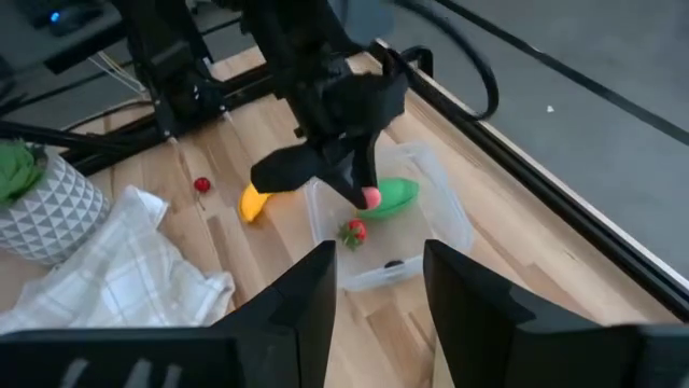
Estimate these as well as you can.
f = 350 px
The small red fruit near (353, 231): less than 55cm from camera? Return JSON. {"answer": true}
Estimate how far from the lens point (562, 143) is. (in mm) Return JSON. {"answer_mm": 1581}
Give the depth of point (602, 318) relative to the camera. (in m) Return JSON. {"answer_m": 0.366}
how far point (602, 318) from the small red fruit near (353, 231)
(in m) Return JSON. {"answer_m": 0.285}
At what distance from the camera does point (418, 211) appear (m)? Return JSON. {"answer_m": 0.472}
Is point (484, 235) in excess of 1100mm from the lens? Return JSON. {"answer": false}
